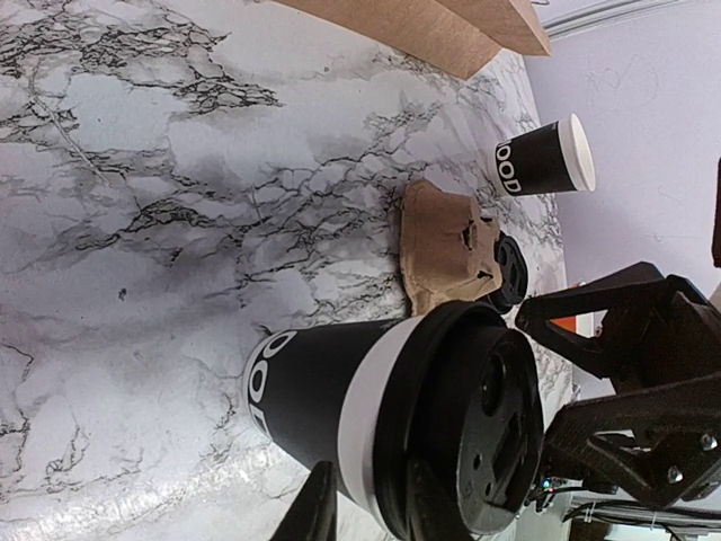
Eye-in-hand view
> Report the distance the cup at <546, 160> lies ahead of the fingertips along the gripper's heading.
A. 30.9 centimetres
B. 14.3 centimetres
C. 6.6 centimetres
A.
> Give me the side offset to the cup at <546, 160>, measured from the fingertips.
A. left 18.4 centimetres
B. right 18.4 centimetres
B.
> Point the gripper at the cup at <546, 160>: going by the camera picture, up or down?
A. down
B. up
B.
